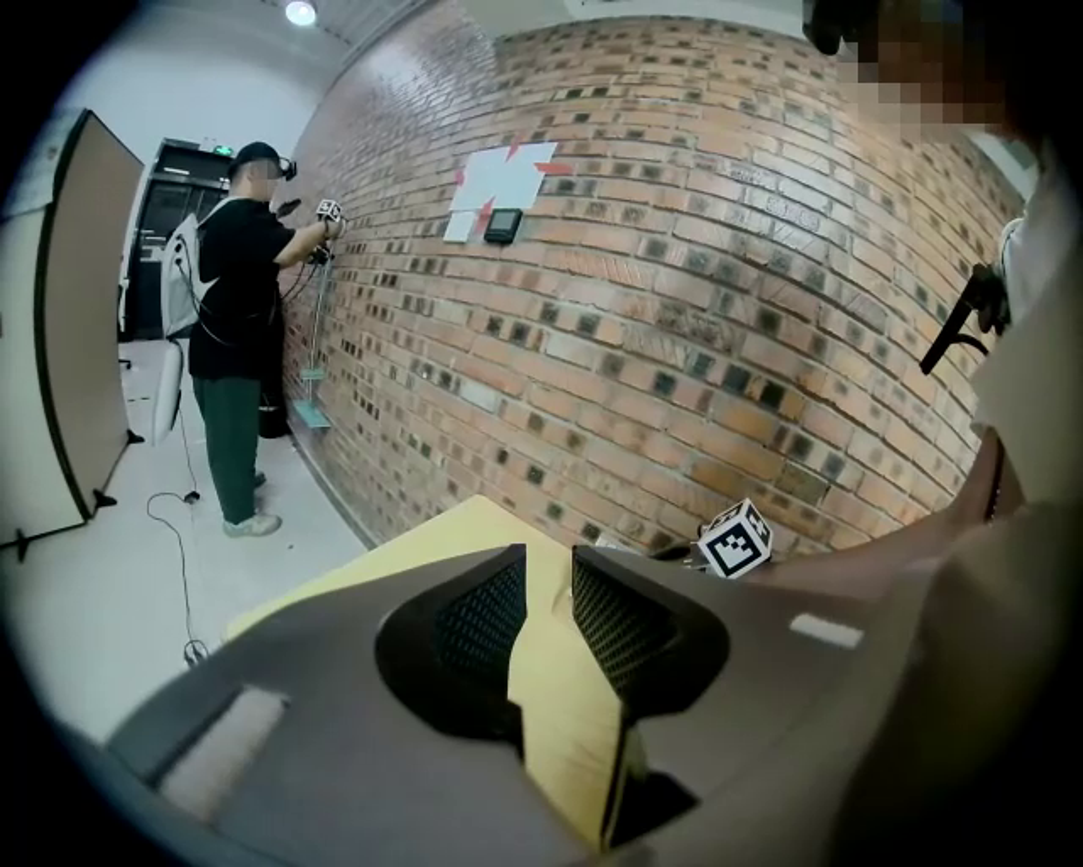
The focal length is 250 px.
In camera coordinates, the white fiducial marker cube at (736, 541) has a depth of 24.9cm.
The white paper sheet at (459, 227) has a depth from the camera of 59.3cm.
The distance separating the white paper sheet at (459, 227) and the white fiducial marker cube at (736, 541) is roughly 90.8cm.
